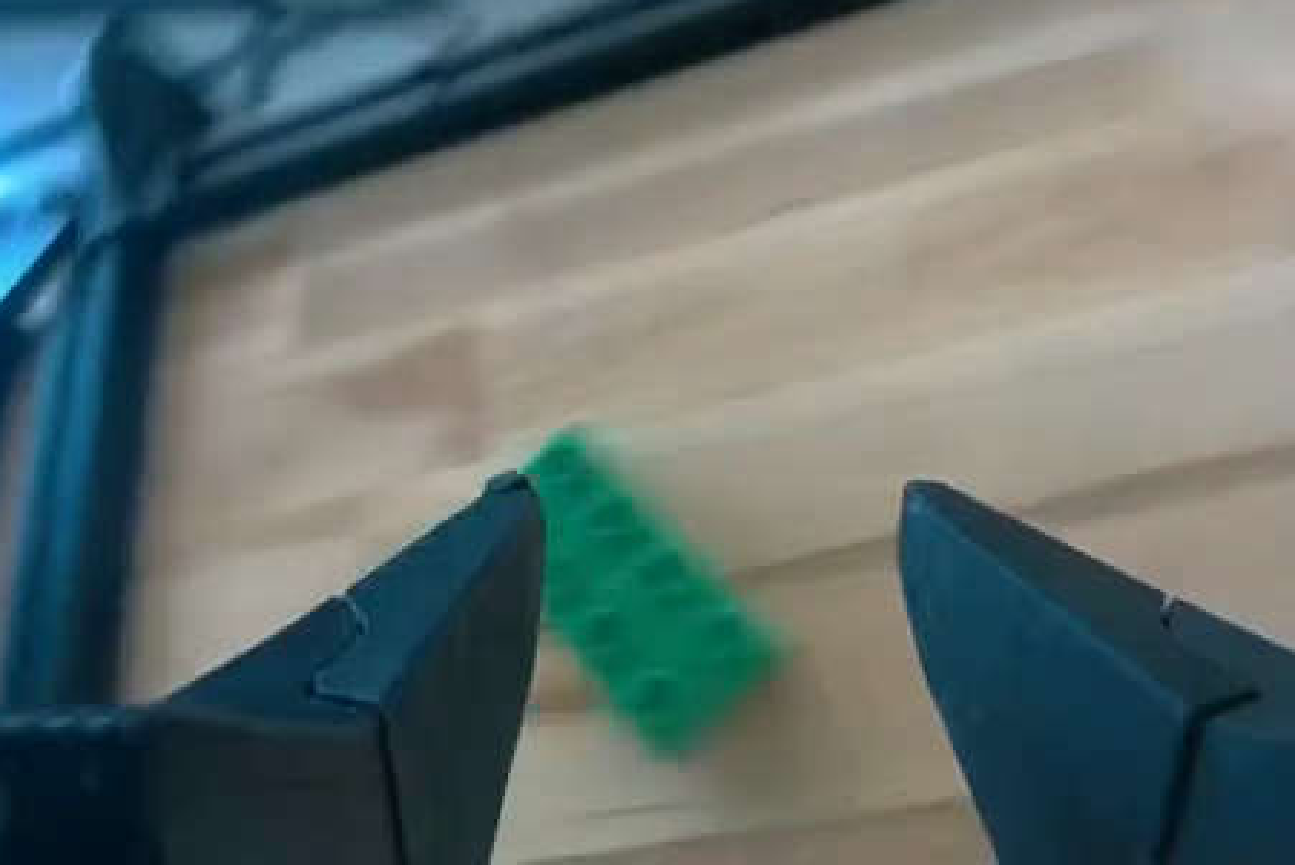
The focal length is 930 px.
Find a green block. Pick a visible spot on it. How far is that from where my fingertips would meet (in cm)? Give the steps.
Where the fingertips would meet: pixel (726, 519), depth ~ 11.0 cm
Green block: pixel (673, 648), depth ~ 16.9 cm
Forward = object depth - fingertip depth = 16.9 - 11.0 = 5.9 cm
Right of the fingertips ~ -0.4 cm
Down from the fingertips ~ 3.4 cm
Straight-line distance = sqrt(forward**2 + right**2 + down**2) = sqrt(5.9**2 + (-0.4)**2 + 3.4**2) = 6.8 cm
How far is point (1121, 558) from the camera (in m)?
0.180
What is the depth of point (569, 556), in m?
0.181
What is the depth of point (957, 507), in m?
0.096
